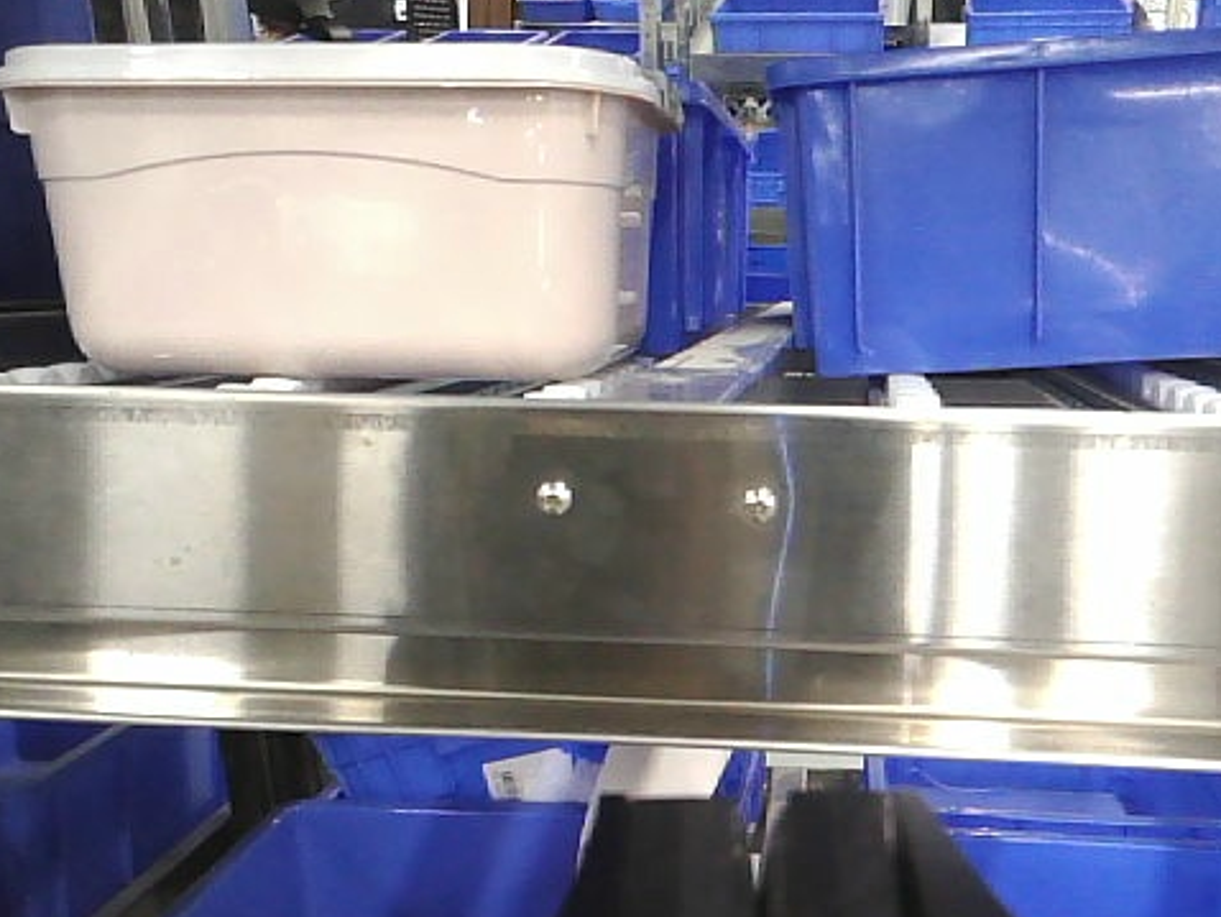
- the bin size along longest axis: 0.283 meters
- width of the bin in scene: 0.157 meters
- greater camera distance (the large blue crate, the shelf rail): the large blue crate
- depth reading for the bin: 0.592 meters
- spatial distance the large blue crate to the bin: 0.420 meters
